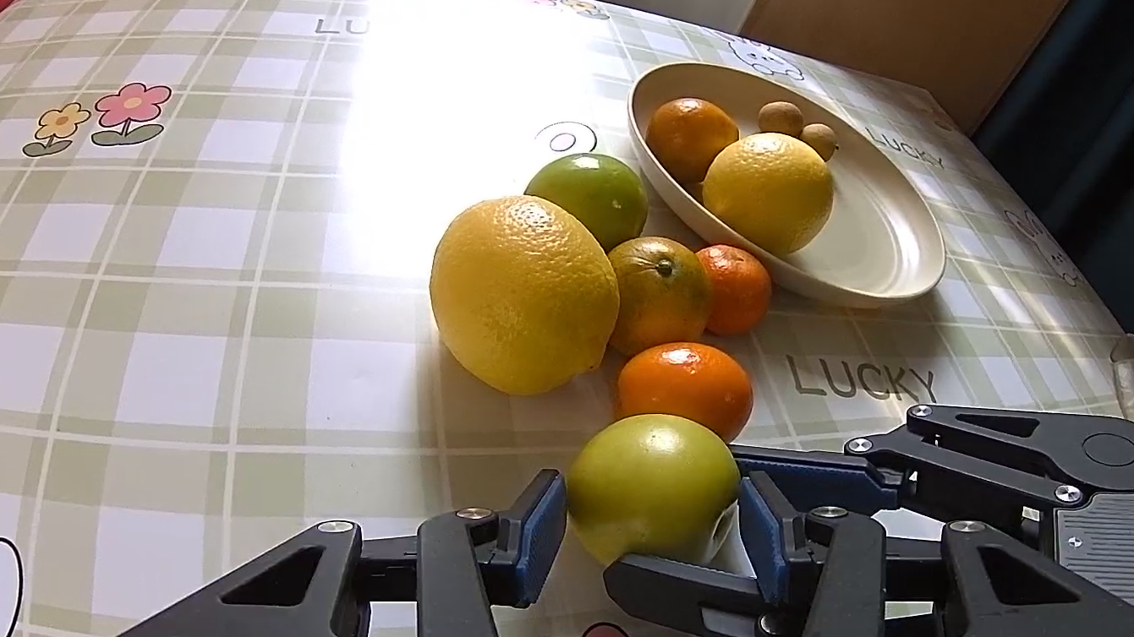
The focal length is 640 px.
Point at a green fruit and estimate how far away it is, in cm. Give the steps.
Position in the image: (599, 190)
Edges: (551, 161), (643, 227)
Size in pixels = sqrt((643 - 551)**2 + (227 - 161)**2) = 113 px
Actual size ~ 4.1 cm
Distance from the camera = focal length * actual size / size in pixels = 640 * 4.1 / 113 = 23.2 cm
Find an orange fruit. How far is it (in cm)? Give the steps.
Position in the image: (687, 380)
Edges: (621, 371), (752, 401)
Size in pixels = sqrt((752 - 621)**2 + (401 - 371)**2) = 134 px
Actual size ~ 4.2 cm
Distance from the camera = focal length * actual size / size in pixels = 640 * 4.2 / 134 = 20.1 cm
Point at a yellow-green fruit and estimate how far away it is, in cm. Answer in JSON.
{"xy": [523, 289], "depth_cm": 16.7}
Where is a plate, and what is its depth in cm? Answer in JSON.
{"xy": [880, 243], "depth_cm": 34.5}
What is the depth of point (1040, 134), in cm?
61.3
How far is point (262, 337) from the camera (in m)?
0.17
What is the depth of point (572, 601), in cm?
16.3
